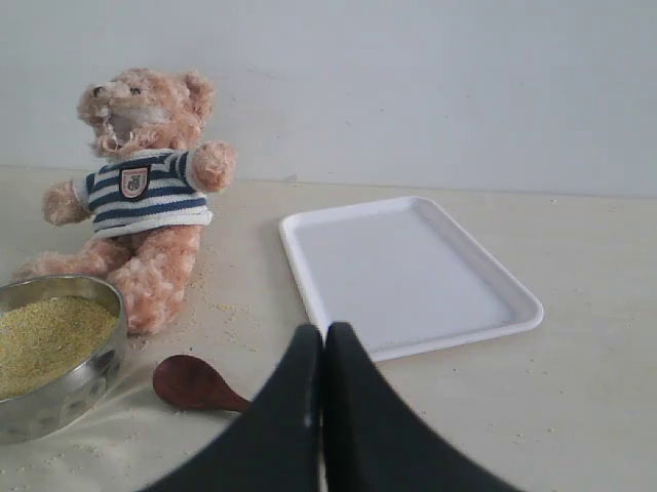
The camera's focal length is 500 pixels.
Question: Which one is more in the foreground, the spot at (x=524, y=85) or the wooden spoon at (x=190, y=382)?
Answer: It looks like the wooden spoon at (x=190, y=382) is nearer.

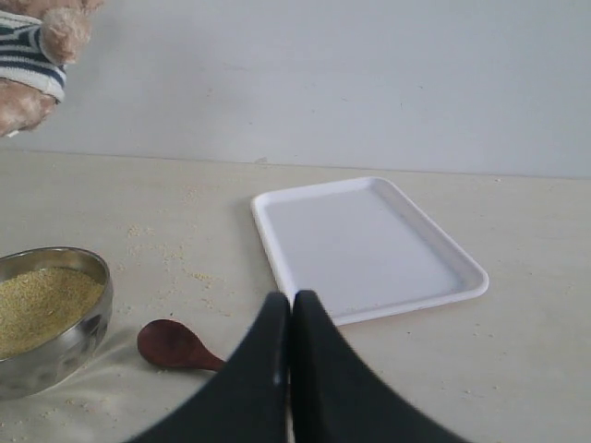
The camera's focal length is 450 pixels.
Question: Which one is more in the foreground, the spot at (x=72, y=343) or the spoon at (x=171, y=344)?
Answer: It looks like the spot at (x=72, y=343) is nearer.

